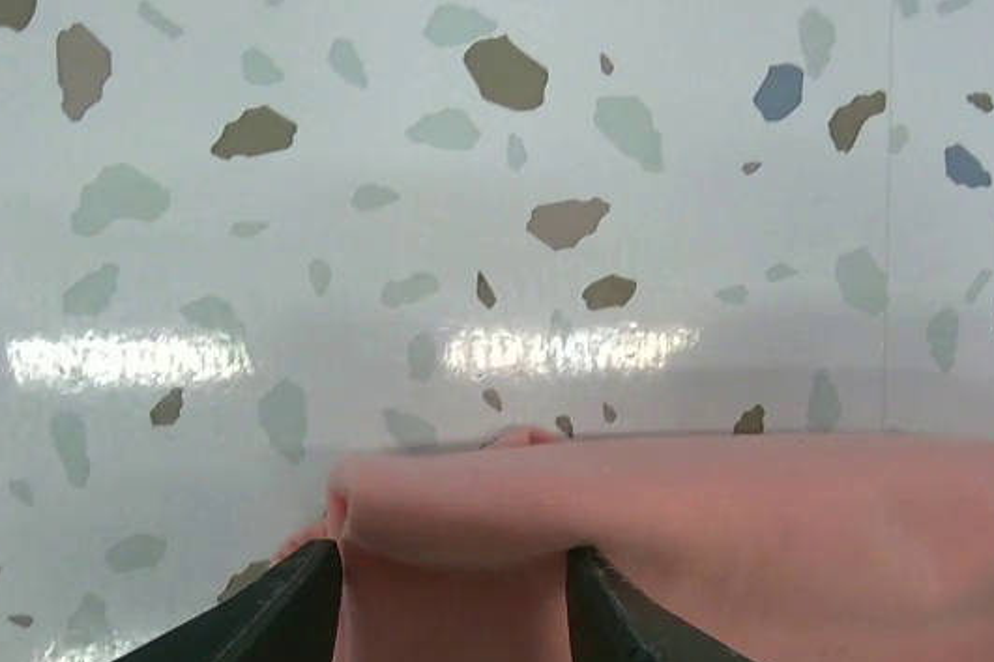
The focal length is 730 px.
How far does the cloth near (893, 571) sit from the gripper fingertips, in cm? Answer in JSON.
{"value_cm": 9.6}

